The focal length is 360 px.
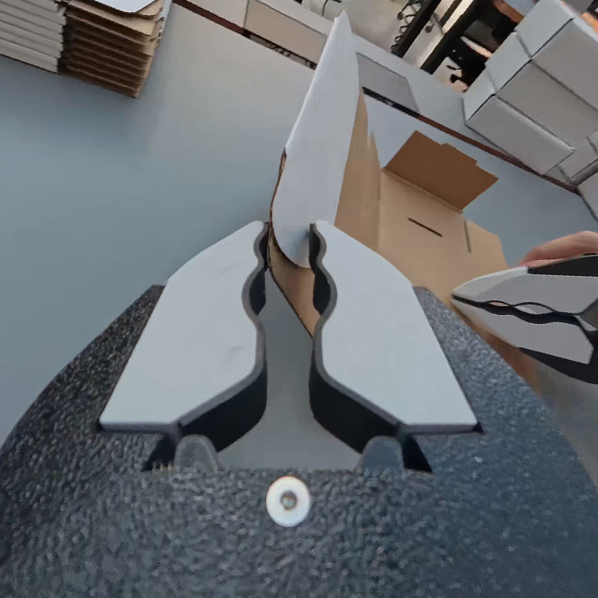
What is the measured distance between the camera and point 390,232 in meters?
0.31

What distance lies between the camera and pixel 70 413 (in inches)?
2.59

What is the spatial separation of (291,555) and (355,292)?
57mm

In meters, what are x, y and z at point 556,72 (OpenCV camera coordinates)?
(0.333, -0.298, 0.439)

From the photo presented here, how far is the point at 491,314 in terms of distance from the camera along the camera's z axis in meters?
0.28

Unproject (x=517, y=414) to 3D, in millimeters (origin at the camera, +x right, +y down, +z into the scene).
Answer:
(39, 19, 68)

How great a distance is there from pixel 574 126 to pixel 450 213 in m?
0.32

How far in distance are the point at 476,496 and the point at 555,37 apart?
57.2 centimetres

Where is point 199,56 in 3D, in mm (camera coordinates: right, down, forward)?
(-93, -228, 306)

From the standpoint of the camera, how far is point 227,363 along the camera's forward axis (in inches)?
2.95

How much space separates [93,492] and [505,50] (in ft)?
2.24

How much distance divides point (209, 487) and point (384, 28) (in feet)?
12.26

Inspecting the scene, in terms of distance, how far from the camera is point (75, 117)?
217 mm

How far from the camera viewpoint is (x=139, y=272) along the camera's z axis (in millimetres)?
193

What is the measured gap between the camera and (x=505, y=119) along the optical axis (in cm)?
50.2

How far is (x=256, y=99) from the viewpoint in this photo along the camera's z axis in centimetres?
31.4

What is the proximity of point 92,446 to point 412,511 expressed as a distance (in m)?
0.05

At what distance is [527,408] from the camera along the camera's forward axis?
0.226 ft
